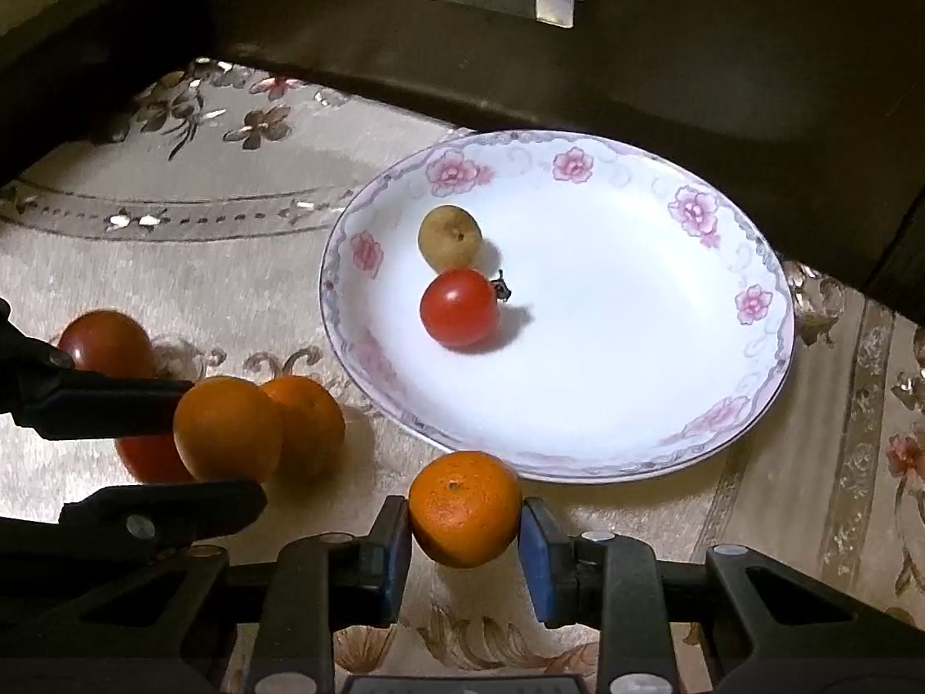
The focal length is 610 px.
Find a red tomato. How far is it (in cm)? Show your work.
Position in the image: (457, 307)
Edges: (452, 269), (465, 346)
Size in pixels = √((465 − 452)² + (346 − 269)²) = 78 px
True size ≈ 2.8 cm
Depth = focal length × true size ÷ size in pixels = 610 × 2.8 ÷ 78 = 21.9 cm
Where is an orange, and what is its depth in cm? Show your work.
Position in the image: (466, 498)
Edges: (465, 451), (465, 567)
Size in pixels = 567 − 451 = 116 px
True size ≈ 2.8 cm
Depth = focal length × true size ÷ size in pixels = 610 × 2.8 ÷ 116 = 14.7 cm
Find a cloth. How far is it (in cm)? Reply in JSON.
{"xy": [189, 218], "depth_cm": 27.9}
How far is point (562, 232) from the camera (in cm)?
26.7
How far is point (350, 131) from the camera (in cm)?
31.8
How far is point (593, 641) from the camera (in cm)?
16.9
